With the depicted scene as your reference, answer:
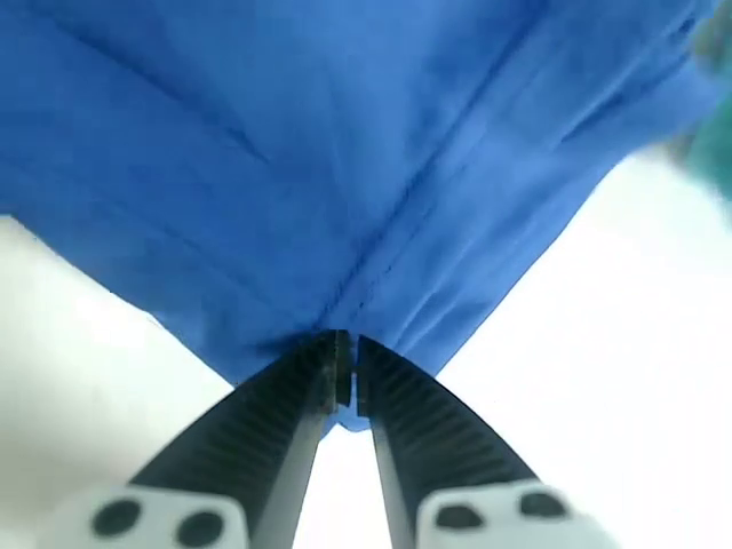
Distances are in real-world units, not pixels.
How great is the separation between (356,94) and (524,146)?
4.5cm

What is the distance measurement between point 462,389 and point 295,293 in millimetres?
59

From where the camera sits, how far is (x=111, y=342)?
0.485 feet

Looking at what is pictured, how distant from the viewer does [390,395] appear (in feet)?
0.351

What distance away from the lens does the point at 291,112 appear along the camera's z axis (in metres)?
0.128

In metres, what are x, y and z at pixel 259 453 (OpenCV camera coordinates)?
(-0.021, 0.031, 0.089)

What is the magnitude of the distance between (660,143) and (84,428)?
0.605 ft

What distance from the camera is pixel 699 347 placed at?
15.8cm

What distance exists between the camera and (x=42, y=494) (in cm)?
15.8

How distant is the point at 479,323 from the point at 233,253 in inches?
2.81

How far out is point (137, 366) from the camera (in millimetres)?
150

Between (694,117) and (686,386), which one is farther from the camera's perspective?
(686,386)

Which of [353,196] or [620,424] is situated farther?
[620,424]

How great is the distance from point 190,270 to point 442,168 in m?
0.072

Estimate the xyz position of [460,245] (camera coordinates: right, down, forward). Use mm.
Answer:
(22, -8, 137)

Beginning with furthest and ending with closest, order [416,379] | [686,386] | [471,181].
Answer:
[686,386] > [471,181] > [416,379]

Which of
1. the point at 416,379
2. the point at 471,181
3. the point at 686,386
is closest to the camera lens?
the point at 416,379

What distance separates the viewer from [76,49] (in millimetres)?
123

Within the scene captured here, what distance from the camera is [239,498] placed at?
0.079m

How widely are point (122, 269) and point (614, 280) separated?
0.450ft

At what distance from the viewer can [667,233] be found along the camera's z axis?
14.9cm

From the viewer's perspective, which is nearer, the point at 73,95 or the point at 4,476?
the point at 73,95

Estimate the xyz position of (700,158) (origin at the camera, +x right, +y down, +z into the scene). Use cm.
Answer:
(8.8, -3.2, 14.2)
